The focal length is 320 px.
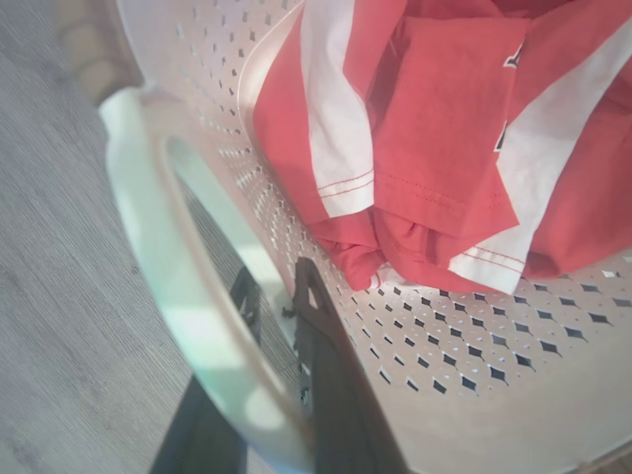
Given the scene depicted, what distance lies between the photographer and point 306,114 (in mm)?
144

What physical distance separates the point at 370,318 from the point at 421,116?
0.338 feet

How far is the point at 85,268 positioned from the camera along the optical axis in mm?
403

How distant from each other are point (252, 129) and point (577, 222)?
0.163 meters

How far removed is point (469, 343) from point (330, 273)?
2.99 inches

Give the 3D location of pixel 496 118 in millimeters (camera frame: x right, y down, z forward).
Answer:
(68, -45, 126)

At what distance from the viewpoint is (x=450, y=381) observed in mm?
154

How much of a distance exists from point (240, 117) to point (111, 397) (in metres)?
0.481

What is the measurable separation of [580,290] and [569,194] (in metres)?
0.050

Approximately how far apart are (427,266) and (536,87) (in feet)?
0.285

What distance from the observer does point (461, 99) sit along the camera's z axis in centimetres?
12.9

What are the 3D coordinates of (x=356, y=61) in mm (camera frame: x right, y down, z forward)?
(16, -70, 128)

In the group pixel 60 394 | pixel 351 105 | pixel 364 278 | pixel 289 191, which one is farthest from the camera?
pixel 60 394

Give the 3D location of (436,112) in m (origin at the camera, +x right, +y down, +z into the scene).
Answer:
(0.049, -0.051, 0.133)

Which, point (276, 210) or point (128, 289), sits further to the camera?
point (128, 289)

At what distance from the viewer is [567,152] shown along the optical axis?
14.0 cm

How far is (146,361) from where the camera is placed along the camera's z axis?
43.3 cm

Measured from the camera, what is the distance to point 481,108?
0.127 m

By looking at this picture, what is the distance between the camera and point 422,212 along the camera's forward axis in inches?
5.83

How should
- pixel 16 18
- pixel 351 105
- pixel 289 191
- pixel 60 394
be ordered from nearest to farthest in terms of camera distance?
pixel 351 105 → pixel 289 191 → pixel 16 18 → pixel 60 394

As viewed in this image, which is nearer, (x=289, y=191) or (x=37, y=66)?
(x=289, y=191)

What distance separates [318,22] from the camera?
0.418ft
